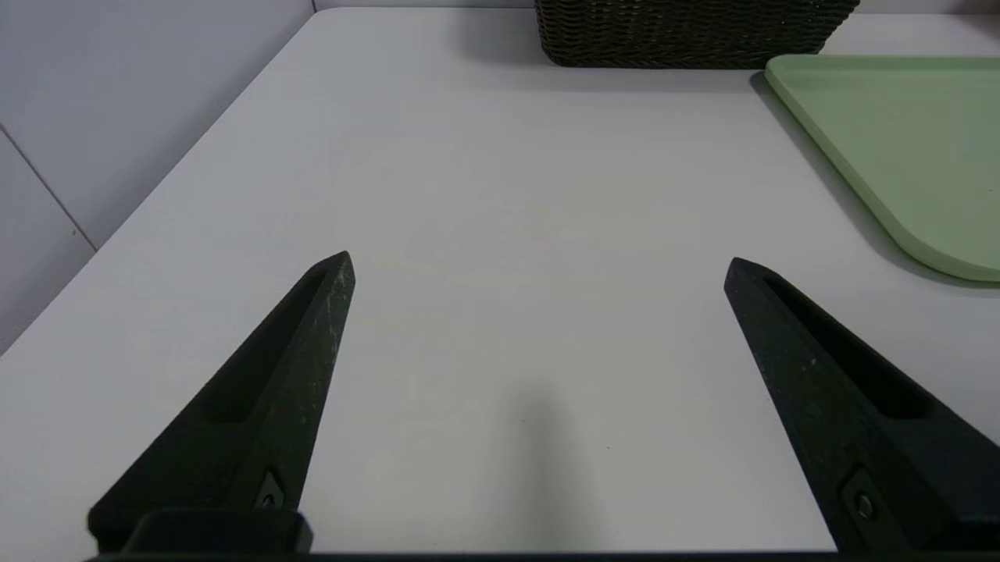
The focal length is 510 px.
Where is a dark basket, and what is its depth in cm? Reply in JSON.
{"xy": [687, 36], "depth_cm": 40.6}
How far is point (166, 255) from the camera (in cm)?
26.3
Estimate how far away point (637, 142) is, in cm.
34.2
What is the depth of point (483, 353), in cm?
21.7
